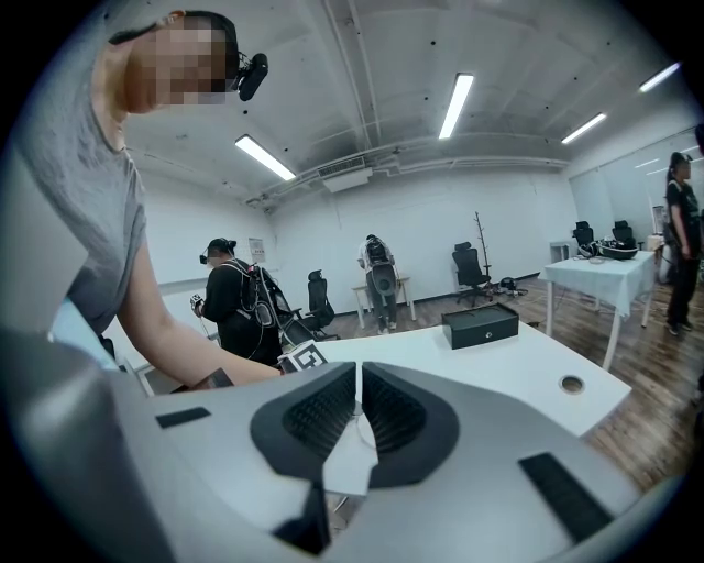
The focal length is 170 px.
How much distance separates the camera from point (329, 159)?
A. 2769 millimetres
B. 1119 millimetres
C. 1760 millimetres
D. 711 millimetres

A. 2769 millimetres

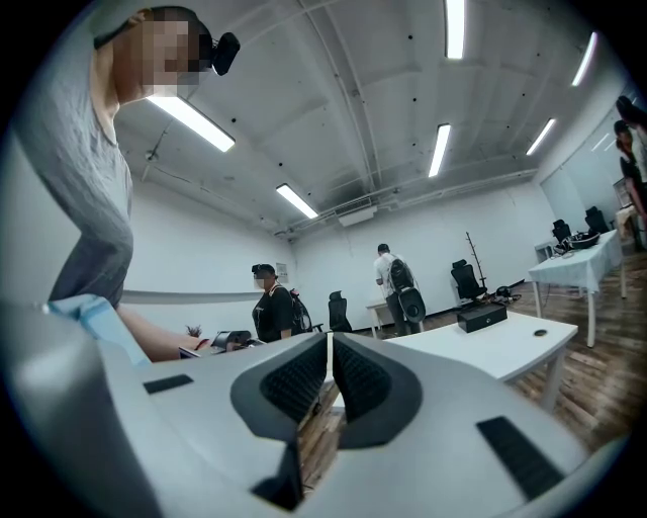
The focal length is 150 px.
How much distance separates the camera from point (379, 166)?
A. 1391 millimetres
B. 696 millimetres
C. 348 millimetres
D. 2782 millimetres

D. 2782 millimetres

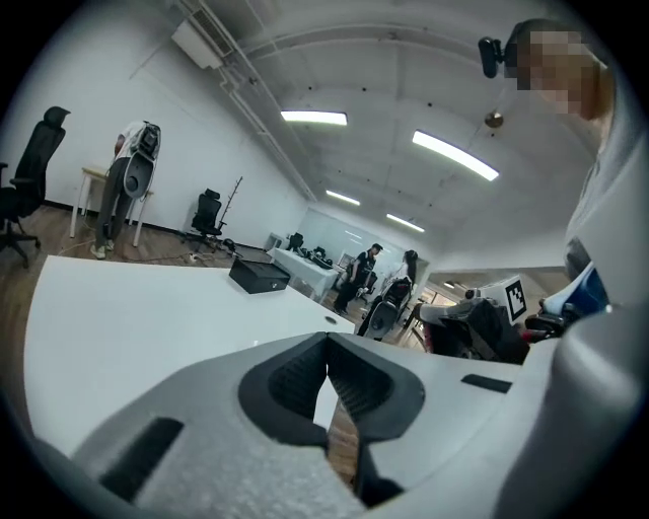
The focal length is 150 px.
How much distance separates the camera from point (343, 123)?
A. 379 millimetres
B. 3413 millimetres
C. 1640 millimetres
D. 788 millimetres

C. 1640 millimetres

